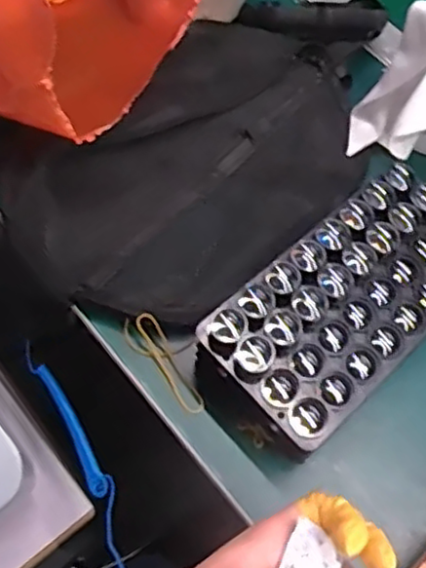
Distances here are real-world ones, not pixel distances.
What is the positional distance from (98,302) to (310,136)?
0.21m

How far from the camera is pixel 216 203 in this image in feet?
1.69

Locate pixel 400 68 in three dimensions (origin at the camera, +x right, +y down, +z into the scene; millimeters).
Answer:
(146, -167, 508)

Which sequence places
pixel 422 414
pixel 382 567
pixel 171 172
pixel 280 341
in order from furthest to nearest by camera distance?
pixel 171 172, pixel 422 414, pixel 280 341, pixel 382 567

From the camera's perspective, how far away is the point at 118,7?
0.53 m

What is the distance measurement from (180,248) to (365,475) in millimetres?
203

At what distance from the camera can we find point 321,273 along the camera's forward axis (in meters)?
0.43

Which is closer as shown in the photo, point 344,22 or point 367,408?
point 367,408

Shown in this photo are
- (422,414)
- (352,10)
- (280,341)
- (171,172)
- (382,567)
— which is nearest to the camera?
(382,567)

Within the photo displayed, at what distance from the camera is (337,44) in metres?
0.56

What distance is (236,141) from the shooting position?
52.2cm

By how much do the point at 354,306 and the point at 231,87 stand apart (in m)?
0.21

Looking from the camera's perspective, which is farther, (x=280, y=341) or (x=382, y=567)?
(x=280, y=341)

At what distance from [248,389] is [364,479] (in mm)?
106

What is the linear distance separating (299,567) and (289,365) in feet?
0.38

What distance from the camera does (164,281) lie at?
49.8 cm

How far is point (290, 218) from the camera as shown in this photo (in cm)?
52.0

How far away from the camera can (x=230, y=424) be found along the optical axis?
0.46 meters

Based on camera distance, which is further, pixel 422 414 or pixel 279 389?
pixel 422 414

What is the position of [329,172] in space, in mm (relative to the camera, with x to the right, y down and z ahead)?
(92, -87, 524)

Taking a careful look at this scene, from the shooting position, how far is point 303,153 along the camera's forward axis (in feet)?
1.72

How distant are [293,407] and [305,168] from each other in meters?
0.20

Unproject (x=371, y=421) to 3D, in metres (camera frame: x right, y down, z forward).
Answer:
(0.107, 0.092, 0.460)
